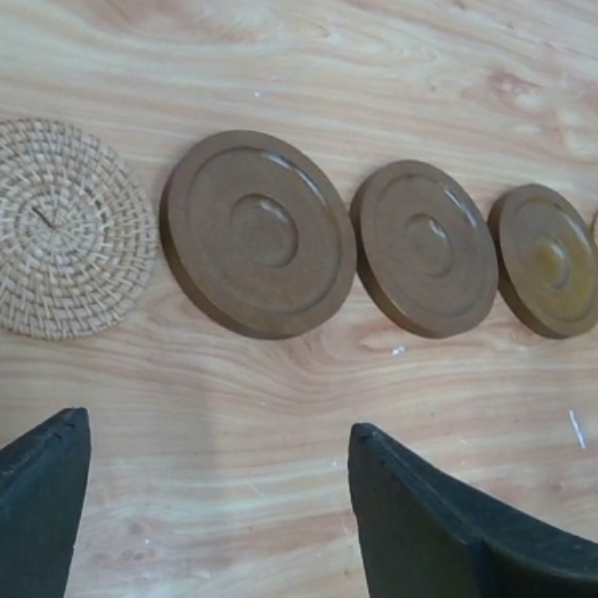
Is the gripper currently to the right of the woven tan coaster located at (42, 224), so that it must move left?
Yep
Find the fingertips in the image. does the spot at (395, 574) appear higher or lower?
The spot at (395, 574) is lower in the image.
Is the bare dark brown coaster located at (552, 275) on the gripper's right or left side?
With the gripper as reference, the bare dark brown coaster located at (552, 275) sits to the right.
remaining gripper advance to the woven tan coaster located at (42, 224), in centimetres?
Along the gripper's pointing direction, the woven tan coaster located at (42, 224) lies ahead of the fingertips by 13.0 cm.
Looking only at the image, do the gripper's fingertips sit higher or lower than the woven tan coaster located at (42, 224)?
The gripper's fingertips are lower in the image.
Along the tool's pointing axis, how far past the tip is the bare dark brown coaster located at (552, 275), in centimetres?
In the pointing direction, the distance still to close between the jaws and the bare dark brown coaster located at (552, 275) is 23.5 cm.
